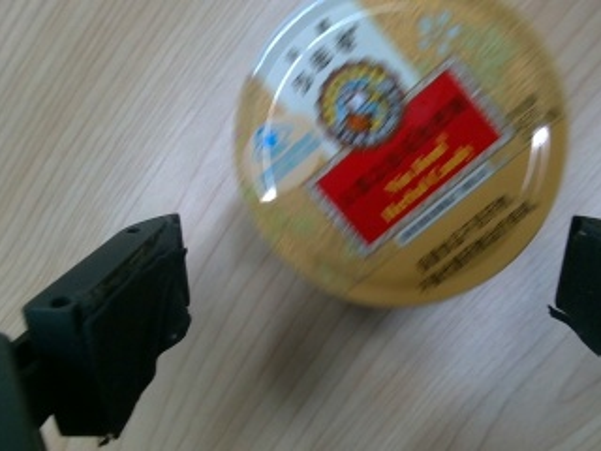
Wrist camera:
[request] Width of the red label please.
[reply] The true width of the red label is 1.4 cm.
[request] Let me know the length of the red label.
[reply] From one end to the other, the red label is roughly 3.5 cm.
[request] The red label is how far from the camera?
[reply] Seen from the camera, the red label lies at a depth of 8.4 cm.
